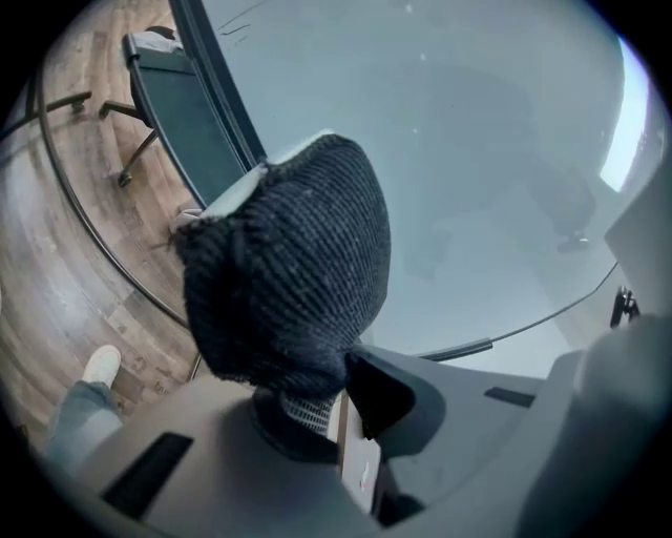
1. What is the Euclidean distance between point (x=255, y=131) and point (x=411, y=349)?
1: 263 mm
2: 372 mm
2
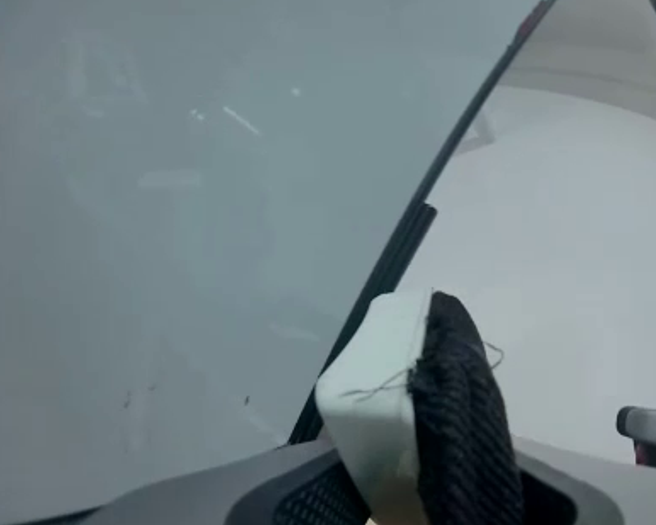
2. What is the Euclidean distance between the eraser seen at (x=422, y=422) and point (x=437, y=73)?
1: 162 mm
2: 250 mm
2
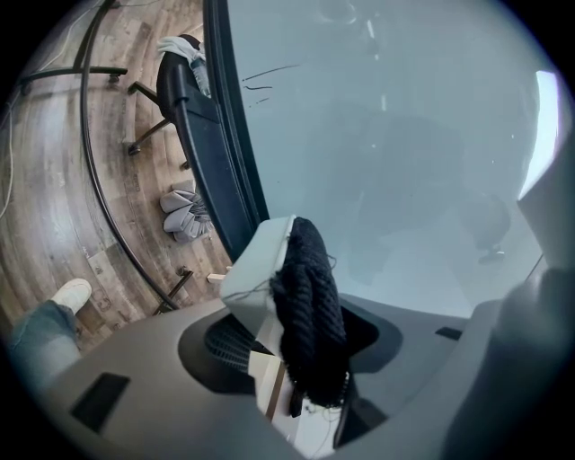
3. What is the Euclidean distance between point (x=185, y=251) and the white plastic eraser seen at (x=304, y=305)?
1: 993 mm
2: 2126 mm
1
